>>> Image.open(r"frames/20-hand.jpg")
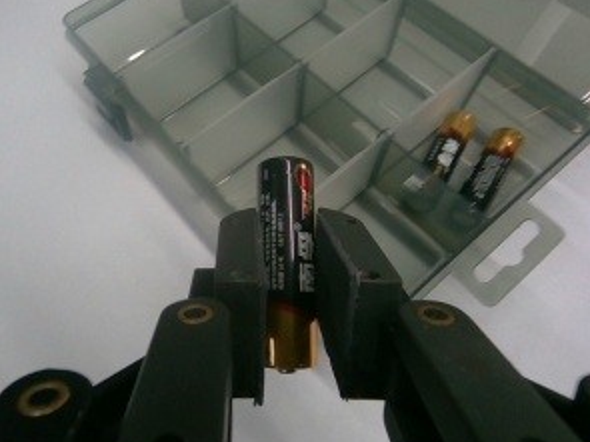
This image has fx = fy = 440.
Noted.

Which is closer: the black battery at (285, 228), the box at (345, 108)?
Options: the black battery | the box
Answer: the black battery
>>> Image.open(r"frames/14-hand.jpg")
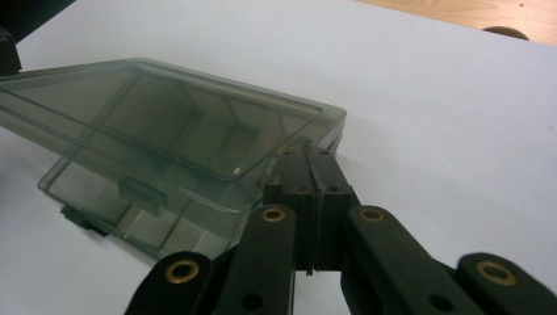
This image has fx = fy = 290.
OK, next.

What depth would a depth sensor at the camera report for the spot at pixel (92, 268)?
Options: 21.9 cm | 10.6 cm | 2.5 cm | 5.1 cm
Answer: 21.9 cm
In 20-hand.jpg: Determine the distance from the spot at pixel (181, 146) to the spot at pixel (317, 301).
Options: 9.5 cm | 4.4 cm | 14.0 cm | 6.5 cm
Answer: 9.5 cm
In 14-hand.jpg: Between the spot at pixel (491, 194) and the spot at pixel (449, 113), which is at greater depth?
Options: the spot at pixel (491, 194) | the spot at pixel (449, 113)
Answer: the spot at pixel (449, 113)
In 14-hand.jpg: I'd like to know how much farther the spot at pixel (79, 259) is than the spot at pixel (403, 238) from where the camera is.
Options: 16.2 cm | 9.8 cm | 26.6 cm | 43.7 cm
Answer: 16.2 cm
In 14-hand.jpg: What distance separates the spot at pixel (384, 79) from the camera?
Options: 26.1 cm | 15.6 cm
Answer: 26.1 cm
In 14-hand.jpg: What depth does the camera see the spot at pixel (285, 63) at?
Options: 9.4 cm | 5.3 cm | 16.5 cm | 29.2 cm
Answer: 29.2 cm
